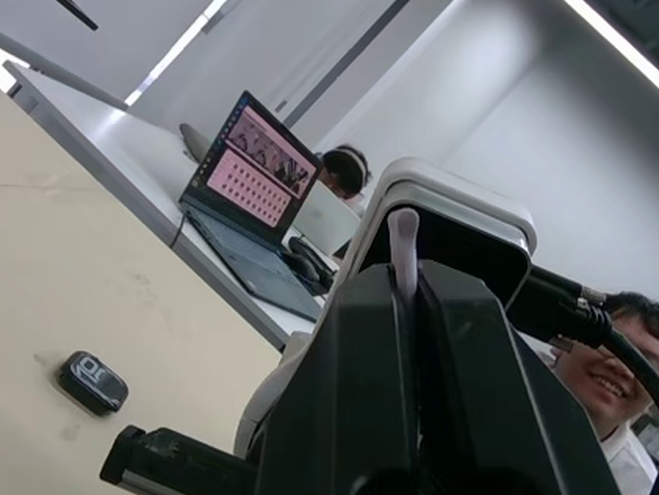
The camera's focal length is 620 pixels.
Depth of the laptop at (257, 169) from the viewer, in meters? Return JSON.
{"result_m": 1.257}
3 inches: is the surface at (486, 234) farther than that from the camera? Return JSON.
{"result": true}
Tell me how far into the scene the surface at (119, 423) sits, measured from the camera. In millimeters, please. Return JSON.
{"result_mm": 364}
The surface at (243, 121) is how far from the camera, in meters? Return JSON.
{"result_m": 1.173}
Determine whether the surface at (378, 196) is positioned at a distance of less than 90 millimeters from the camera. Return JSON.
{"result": false}
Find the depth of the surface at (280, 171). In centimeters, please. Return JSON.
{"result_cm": 132.8}
